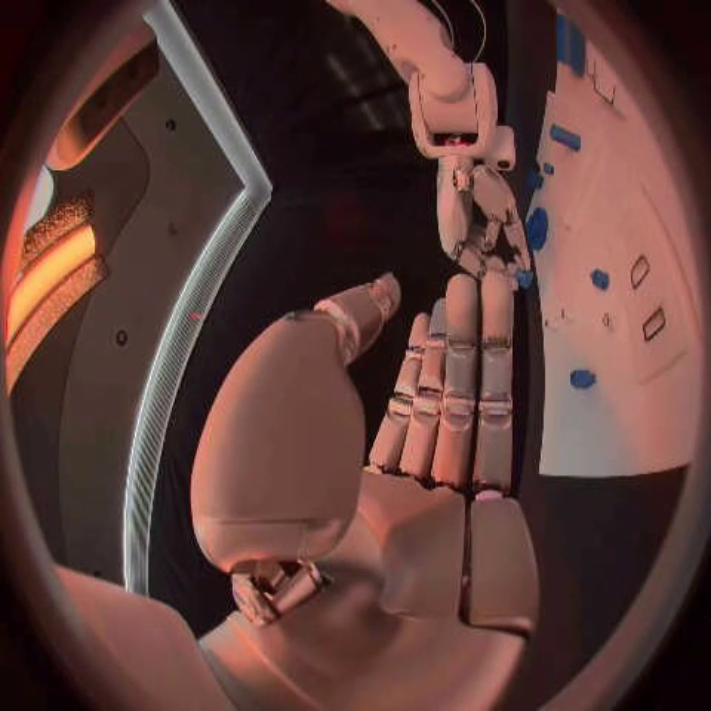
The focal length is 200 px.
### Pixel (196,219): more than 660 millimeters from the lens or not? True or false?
True.

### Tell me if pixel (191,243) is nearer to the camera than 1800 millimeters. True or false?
True.

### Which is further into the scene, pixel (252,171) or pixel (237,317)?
Pixel (252,171).

